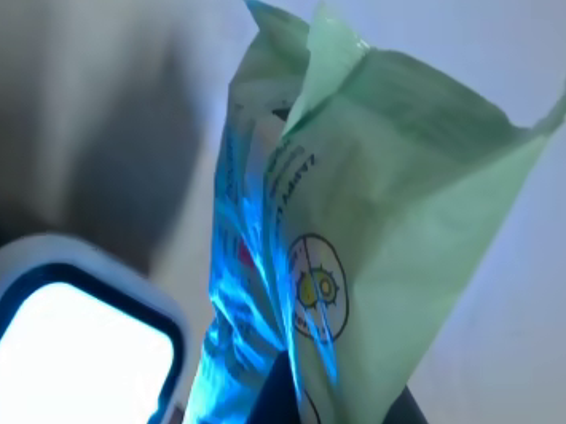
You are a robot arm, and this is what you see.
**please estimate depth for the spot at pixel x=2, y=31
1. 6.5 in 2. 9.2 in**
1

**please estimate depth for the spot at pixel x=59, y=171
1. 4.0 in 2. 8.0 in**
2

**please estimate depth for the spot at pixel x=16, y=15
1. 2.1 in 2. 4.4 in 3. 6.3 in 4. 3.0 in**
3

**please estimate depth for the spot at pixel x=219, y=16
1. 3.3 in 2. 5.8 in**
2

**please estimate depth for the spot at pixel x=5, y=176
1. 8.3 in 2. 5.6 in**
1

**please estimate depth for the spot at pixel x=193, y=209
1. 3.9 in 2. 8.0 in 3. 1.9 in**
2

